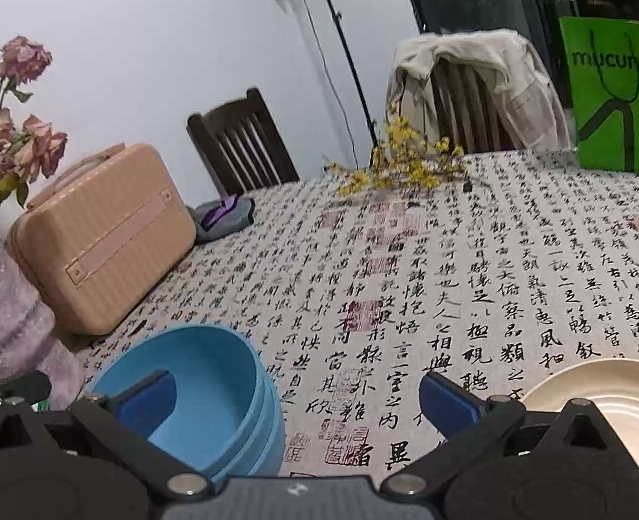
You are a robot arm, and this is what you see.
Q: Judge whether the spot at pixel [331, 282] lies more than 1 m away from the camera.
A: No
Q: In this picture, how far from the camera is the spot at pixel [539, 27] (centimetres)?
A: It's 149.1 cm away.
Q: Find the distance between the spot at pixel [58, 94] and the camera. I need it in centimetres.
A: Close to 60.3 cm.
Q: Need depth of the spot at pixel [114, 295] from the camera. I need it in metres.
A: Maybe 0.547 m.
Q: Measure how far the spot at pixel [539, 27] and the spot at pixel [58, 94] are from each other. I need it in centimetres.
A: Around 218.6 cm.
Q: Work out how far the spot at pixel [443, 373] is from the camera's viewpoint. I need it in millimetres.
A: Close to 316 mm.
